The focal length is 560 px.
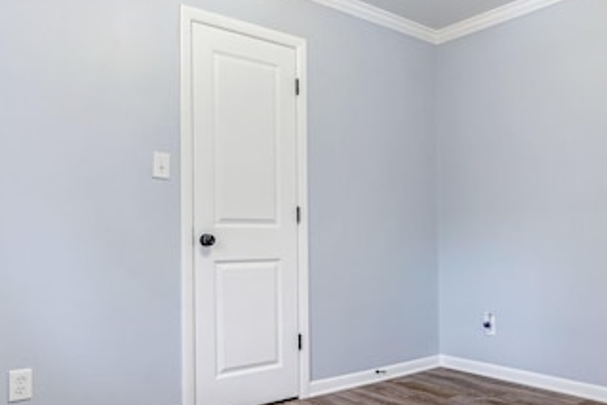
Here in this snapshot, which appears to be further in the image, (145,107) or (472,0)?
(472,0)

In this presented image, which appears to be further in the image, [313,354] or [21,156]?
[313,354]

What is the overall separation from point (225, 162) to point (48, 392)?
1373 mm

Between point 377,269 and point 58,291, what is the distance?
1.88 meters

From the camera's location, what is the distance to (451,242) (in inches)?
157

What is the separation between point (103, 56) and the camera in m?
2.94

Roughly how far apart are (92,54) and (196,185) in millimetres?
738

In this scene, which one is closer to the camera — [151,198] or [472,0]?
[151,198]

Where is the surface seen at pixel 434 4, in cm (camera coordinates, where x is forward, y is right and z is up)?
(373, 88, 130)

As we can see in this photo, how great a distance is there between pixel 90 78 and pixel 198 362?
146 centimetres

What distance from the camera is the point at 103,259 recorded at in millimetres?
2841

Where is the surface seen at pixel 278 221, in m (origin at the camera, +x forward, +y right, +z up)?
(3.39, -0.12, -0.12)

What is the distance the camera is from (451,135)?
4054 millimetres

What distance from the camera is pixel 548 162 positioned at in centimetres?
333

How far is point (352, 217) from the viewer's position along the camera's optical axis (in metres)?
3.70

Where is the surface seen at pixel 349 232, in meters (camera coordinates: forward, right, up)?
(3.67, 0.31, -0.20)

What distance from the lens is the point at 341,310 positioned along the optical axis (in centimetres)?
359

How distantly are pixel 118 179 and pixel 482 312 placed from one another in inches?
93.6

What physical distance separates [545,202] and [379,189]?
3.67 feet

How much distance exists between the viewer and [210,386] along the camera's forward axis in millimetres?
3072

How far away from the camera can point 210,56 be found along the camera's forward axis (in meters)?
3.24
